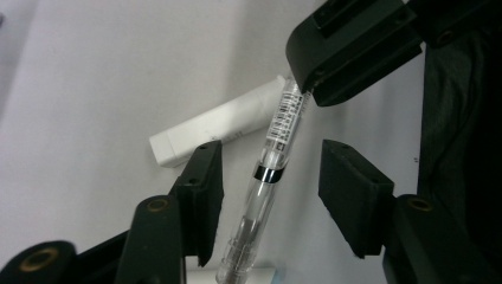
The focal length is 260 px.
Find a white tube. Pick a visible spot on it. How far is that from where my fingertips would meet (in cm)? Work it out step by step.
Where the fingertips would meet: at (272, 159), depth ~ 11.4 cm
White tube: at (243, 115), depth ~ 14.9 cm
Ahead = object depth - fingertip depth = 14.9 - 11.4 = 3.5 cm
Right of the fingertips ~ -1.4 cm
Down from the fingertips ~ -2.3 cm
Total distance = sqrt(ahead**2 + right**2 + down**2) = sqrt(3.5**2 + (-1.4)**2 + (-2.3)**2) = 4.4 cm
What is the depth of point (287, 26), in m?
0.183
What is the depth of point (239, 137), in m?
0.170
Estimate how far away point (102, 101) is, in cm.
18.2
